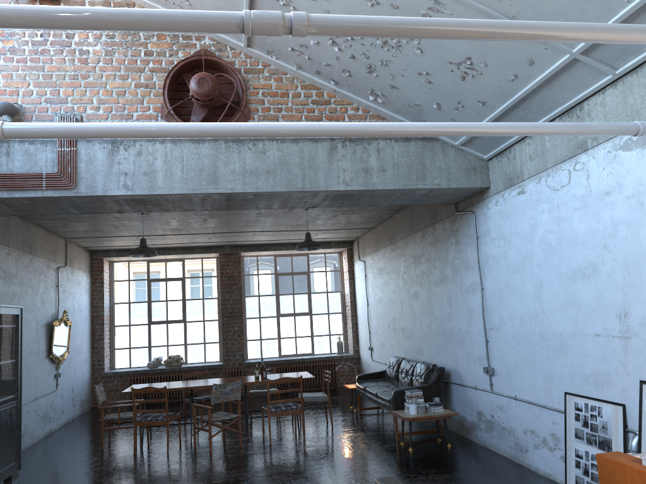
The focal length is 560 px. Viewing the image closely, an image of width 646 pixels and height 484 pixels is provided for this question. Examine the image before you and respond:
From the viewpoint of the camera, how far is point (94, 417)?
12229mm

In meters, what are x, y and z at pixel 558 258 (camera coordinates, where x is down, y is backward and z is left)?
(0.17, -5.78, -2.44)

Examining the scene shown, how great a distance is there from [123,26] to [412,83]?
4491mm

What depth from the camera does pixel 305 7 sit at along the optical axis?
18.5 feet

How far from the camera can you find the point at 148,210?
7388 millimetres

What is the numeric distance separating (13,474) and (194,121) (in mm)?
5176

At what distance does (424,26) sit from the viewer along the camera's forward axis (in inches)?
93.6

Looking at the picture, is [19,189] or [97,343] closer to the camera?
[19,189]

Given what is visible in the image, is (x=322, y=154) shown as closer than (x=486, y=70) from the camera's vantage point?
No

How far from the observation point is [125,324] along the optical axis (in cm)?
1492

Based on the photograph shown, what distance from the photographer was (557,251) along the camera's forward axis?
5.79 meters

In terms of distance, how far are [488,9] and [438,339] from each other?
5.85 meters

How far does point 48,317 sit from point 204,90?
6608 mm

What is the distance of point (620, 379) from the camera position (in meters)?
4.93

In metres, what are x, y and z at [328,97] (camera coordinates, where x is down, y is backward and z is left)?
(-1.85, -7.14, -0.08)

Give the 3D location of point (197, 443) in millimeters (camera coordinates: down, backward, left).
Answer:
(3228, -8959, 2016)

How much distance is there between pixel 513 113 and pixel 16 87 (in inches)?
223

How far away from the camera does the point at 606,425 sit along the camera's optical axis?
16.7 ft

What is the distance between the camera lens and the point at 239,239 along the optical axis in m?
13.7

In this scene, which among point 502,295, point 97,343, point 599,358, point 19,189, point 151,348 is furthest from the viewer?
point 151,348

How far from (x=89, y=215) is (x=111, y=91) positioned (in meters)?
3.78

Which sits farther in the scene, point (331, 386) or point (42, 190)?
point (331, 386)

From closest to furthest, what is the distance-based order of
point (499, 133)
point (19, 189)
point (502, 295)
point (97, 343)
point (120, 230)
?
point (499, 133)
point (19, 189)
point (502, 295)
point (120, 230)
point (97, 343)
